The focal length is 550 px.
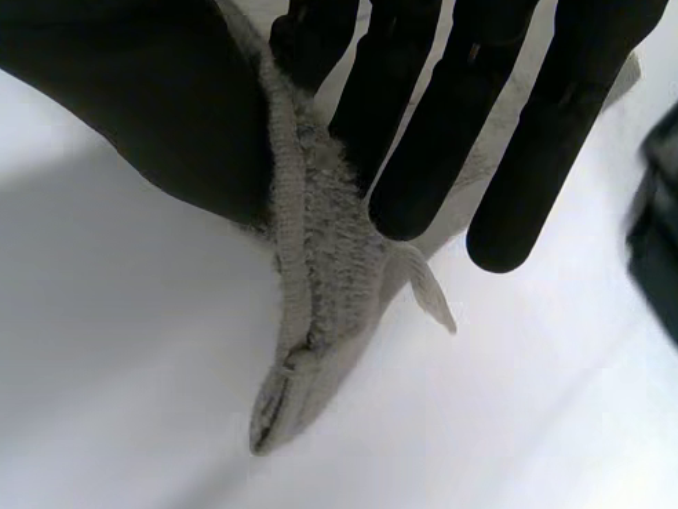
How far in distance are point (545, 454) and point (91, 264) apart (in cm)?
21.7

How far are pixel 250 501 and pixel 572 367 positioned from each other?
0.590ft

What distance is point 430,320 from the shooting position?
241mm

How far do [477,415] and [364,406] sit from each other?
60 mm

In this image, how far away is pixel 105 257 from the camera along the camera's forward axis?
0.18 metres

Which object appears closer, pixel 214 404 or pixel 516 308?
pixel 214 404

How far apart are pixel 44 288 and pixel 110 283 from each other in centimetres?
2.0

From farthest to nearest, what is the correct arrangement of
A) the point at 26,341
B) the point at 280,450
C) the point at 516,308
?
the point at 516,308 → the point at 280,450 → the point at 26,341

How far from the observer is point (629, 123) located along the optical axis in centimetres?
35.0

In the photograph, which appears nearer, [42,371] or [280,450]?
[42,371]

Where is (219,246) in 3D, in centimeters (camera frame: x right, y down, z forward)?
(-4.4, -0.3, 20.0)

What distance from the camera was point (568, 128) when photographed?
11.4 centimetres

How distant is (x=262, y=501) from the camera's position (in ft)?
0.62

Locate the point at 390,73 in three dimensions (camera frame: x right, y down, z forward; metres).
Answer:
(0.012, -0.043, 0.129)

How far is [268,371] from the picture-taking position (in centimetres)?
19.8

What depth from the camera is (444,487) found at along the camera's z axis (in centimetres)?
22.6

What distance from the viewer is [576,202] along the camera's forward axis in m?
0.31

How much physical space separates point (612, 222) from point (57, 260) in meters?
0.29

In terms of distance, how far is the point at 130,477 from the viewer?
0.17 metres

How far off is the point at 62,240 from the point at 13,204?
18 mm

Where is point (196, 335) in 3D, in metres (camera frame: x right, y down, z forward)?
(-0.050, 0.028, 0.189)

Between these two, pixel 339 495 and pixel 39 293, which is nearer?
pixel 39 293

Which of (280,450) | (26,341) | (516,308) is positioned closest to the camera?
(26,341)
